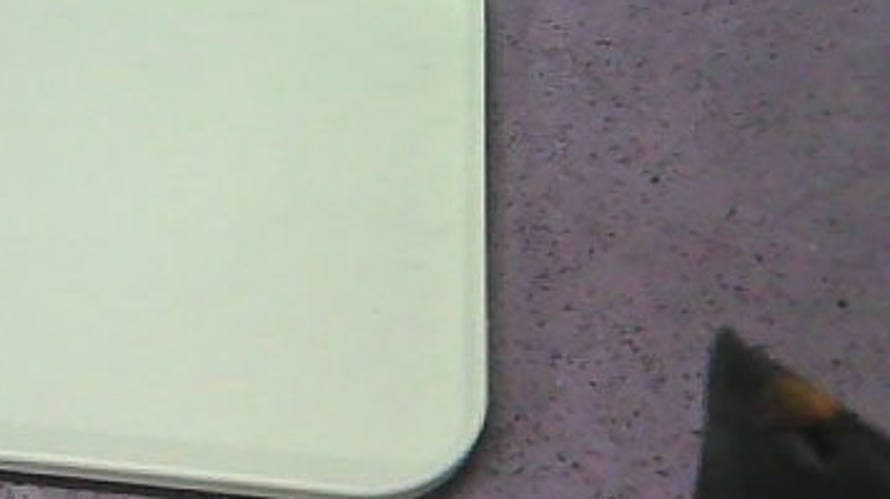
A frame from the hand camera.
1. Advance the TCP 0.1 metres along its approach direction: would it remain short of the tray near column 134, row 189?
yes
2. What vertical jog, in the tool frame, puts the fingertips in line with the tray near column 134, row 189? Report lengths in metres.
0.094 down
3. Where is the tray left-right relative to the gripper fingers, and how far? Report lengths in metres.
0.054 left
